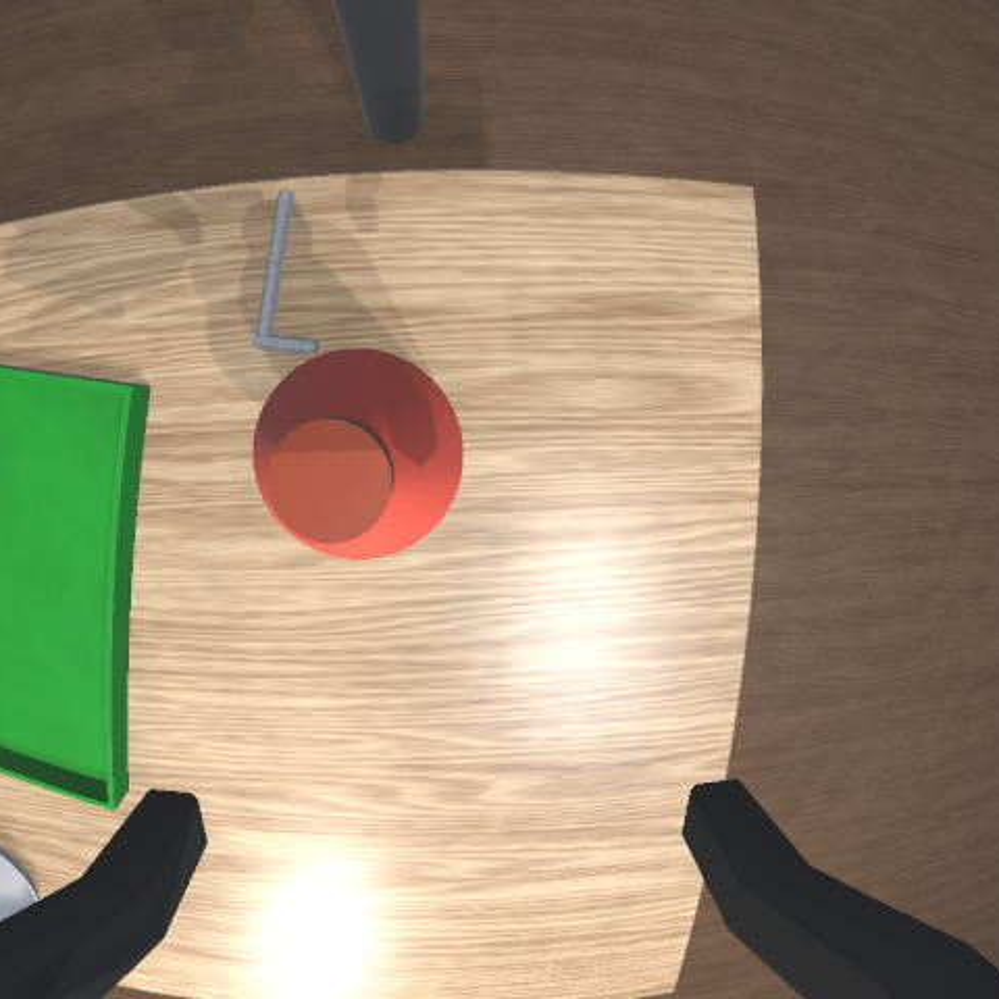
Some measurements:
Q: Left or right of the gripper: the bottle?
A: Left
Q: Find how much the hex key is above or below the end effector axis, per the wrist camera.
A: Up by 11.2 cm
Q: To get my fingers lined up with the hex key, which way and how far do I move sideways?
A: Left by 8.6 cm
Q: Break down the path from the hand to pixel (669, 471) into its three gripper-frame parts.
A: Right by 12.7 cm / up by 1.2 cm / forward by 27.4 cm
Q: In the gripper frame, what is the left/right and up/down move toward pixel (635, 406)?
A: Right by 10.7 cm / up by 4.7 cm
